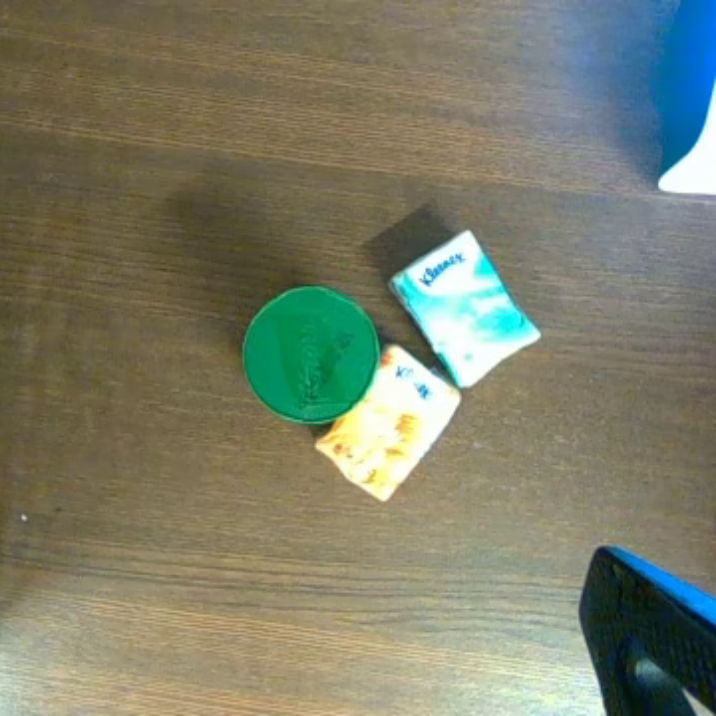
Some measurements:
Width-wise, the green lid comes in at 6.5 cm.
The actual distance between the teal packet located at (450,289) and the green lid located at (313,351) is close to 10.1 cm.
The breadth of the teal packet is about 5.2 cm.
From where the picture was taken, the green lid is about 31.0 cm away.
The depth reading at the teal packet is 36.1 cm.
